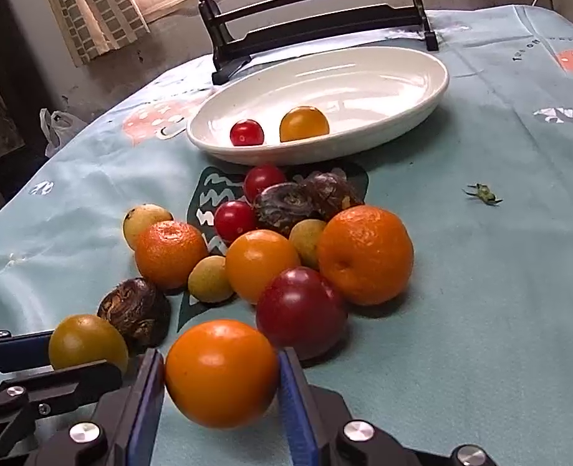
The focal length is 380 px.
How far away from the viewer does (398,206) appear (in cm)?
23.0

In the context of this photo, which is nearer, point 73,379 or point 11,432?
point 11,432

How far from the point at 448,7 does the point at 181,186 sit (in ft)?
3.566

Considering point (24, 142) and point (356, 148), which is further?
point (24, 142)

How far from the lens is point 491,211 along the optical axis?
20.0 cm

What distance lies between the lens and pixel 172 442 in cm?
14.3

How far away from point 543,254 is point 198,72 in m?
0.718

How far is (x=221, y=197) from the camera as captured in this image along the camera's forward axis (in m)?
0.285

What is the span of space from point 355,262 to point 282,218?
7.1 centimetres

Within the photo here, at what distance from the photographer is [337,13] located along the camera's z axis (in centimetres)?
54.5

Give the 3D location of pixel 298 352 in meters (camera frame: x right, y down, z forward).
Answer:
(0.006, 0.048, 0.151)

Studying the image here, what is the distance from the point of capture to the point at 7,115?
1.346 m

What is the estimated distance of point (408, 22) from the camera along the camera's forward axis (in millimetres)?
522

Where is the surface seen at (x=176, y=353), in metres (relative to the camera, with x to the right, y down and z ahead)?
(-0.034, 0.038, 0.113)

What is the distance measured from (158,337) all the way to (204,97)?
1.389 ft

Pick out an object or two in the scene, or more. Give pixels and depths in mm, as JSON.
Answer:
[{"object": "orange tangerine", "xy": [221, 372], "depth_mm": 103}]

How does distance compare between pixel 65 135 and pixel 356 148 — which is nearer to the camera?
pixel 356 148

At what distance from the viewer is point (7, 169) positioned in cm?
154.2
